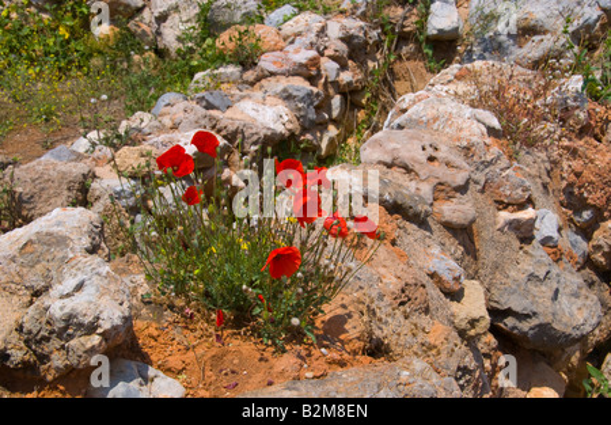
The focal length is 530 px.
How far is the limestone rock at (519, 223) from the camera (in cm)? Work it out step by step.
Endpoints: (496, 221), (535, 221)
Actual span: about 30.5 cm
Span in pixels = 535 - 496 = 39 px
Depth = focal length * actual span / span in pixels = 530 * 30.5 / 39 = 414.5 cm
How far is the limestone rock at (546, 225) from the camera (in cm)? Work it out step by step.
Endpoints: (546, 209), (546, 246)
Actual span: about 31.2 cm
Span in pixels = 246 - 209 = 37 px
Depth = focal length * actual span / span in pixels = 530 * 31.2 / 37 = 446.9 cm
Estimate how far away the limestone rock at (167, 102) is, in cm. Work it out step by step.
Endpoints: (151, 113), (185, 95)
Actual span: about 36.3 cm
Span in pixels = sqrt((185 - 151)^2 + (113 - 95)^2) = 38 px
Depth = focal length * actual span / span in pixels = 530 * 36.3 / 38 = 506.3 cm
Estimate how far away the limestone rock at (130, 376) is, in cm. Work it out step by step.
Endpoints: (87, 389), (185, 390)
Actual span: about 40.2 cm
Span in pixels = sqrt((185 - 87)^2 + (390 - 389)^2) = 98 px
Depth = focal length * actual span / span in pixels = 530 * 40.2 / 98 = 217.4 cm
